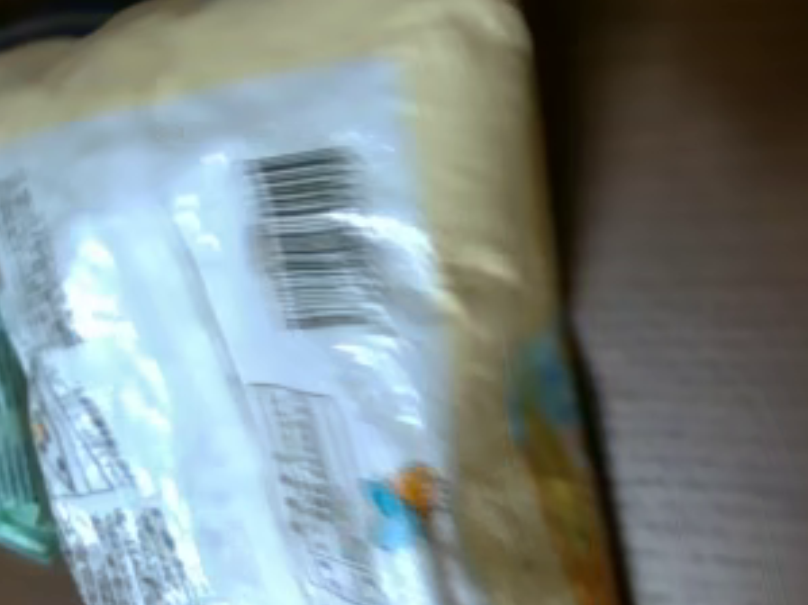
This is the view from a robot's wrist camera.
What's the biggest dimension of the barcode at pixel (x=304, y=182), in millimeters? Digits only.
26
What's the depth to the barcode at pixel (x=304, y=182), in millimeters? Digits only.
132
